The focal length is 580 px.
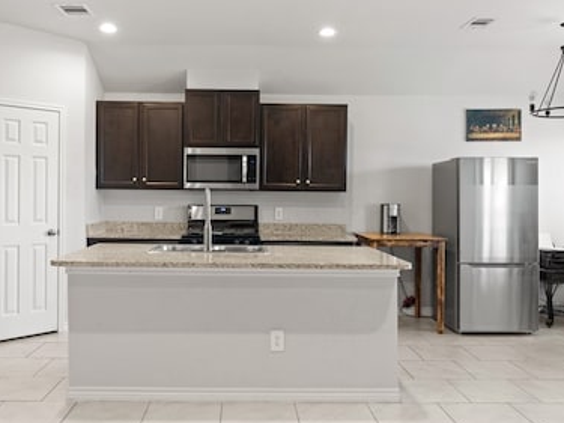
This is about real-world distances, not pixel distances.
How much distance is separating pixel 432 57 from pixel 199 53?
7.49 feet

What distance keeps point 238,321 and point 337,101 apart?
3.51 meters

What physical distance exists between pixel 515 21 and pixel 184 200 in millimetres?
3540

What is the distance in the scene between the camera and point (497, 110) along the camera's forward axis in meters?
6.46

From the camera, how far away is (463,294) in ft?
18.2

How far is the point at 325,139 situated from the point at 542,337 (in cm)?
274

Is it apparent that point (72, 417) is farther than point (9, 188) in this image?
No

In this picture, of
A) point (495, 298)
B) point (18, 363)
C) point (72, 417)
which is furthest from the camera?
point (495, 298)

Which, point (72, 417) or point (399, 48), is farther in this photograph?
point (399, 48)

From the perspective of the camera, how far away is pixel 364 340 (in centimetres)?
355

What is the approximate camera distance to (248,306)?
139 inches

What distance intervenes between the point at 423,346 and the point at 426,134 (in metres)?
2.45

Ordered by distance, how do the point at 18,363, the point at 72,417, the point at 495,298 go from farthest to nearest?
the point at 495,298
the point at 18,363
the point at 72,417

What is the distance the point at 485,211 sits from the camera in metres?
5.55

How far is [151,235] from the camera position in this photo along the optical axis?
609 cm

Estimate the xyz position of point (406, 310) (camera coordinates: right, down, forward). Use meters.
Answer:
(1.34, 1.07, 6.39)

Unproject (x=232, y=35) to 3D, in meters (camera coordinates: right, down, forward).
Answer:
(-0.44, -1.55, 5.11)

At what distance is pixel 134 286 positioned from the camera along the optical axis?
3442 mm

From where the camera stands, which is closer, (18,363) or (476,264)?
(18,363)

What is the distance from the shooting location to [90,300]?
11.3 ft

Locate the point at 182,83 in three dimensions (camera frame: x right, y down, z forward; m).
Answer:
(-1.04, -1.33, 6.02)

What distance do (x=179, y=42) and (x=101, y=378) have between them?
3.18 meters

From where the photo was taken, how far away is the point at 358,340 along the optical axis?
140 inches
